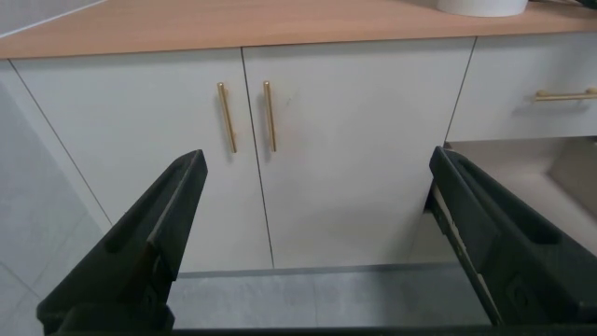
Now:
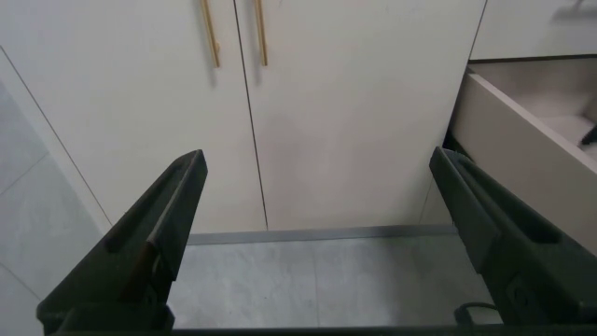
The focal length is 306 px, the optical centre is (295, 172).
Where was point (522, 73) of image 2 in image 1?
[493, 145]
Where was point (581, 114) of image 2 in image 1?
[546, 173]
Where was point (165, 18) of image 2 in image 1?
[192, 114]
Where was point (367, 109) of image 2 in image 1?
[360, 177]
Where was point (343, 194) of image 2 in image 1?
[340, 240]
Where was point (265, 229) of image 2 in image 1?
[271, 267]
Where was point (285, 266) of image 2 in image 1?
[289, 298]
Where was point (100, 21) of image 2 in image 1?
[138, 117]
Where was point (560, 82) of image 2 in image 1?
[526, 150]
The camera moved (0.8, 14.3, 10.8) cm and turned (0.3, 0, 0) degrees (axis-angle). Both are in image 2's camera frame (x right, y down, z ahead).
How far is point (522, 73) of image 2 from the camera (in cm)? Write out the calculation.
In image 1: (493, 145)
Lens distortion: small
With the camera's turn undone = (493, 145) rotated by (-0.3, 0, 0) degrees = (493, 147)
Shift in y = 147 − 73 = 74 px
Pixels from centre = 147 − 172 = -25 px
Depth = (focal length × move down − pixels from centre × move ahead) / shift = (306 × 14.3 − (-25) × 10.8) / 74 = (4375.8 − (-270)) / 74 = 4645.8 / 74 = 62.8 cm
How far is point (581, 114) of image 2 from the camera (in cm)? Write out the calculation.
In image 1: (546, 173)
Lens distortion: too large to triangulate
Estimated depth ≈ 69.8 cm
